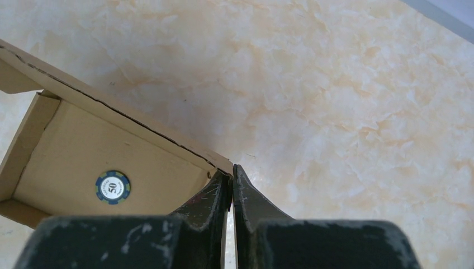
I'm curious how wide the blue poker chip at pixel <112, 183> is. (in m) Leave out the unit.
=> 0.04
How far from the camera would you say the box at pixel <84, 137> is (m)? Leave out the unit.
=> 0.28
How far away from the viewer does the blue poker chip at pixel <112, 183> sit (m)? Leave out the unit.
=> 0.29
